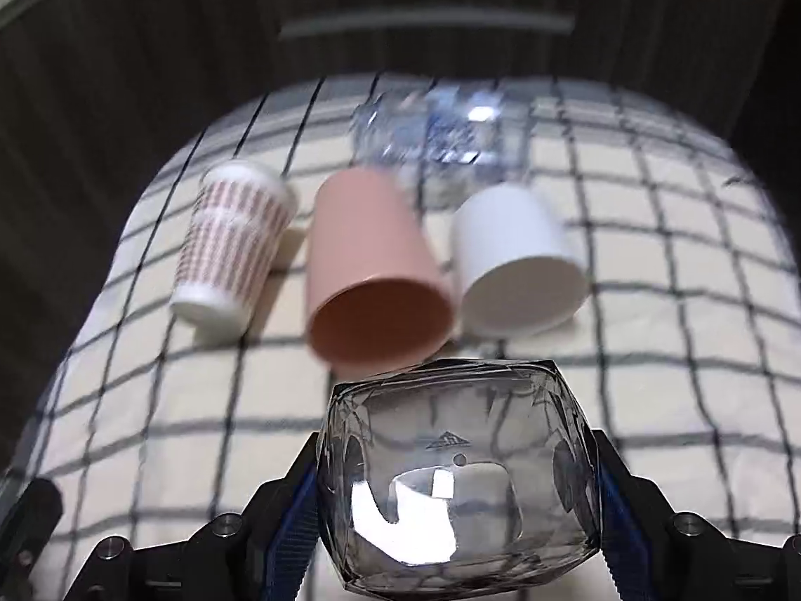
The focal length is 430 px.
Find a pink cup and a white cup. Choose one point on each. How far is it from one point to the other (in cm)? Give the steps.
Pink cup: at (378, 331), depth ~ 22.9 cm
White cup: at (518, 271), depth ~ 19.7 cm
Offset across the image ~ 7.5 cm
Depth offset = 22.9 - 19.7 = 3.2 cm
Distance = sqrt(offset across the image**2 + depth offset**2) = sqrt(7.5**2 + 3.2**2) = 8.2 cm
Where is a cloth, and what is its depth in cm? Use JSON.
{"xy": [689, 353], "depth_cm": 23.6}
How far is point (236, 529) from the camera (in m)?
0.07
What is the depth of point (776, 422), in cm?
20.9
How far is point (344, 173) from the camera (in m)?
0.24
